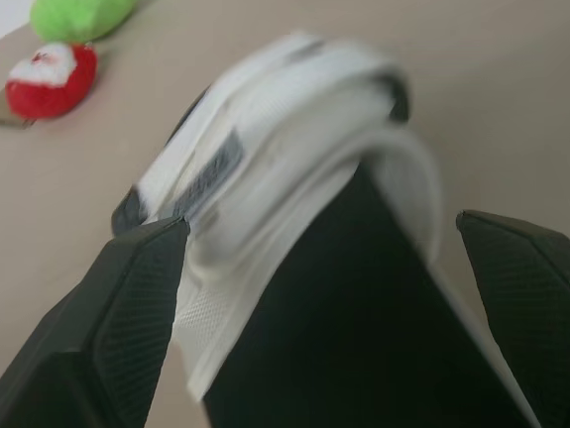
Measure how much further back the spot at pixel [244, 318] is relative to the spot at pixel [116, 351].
The spot at pixel [244, 318] sits 2.2 inches further back.
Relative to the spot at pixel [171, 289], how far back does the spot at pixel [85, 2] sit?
Close to 12.1 inches.
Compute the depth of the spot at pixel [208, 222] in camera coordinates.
Depth: 4.6 inches.
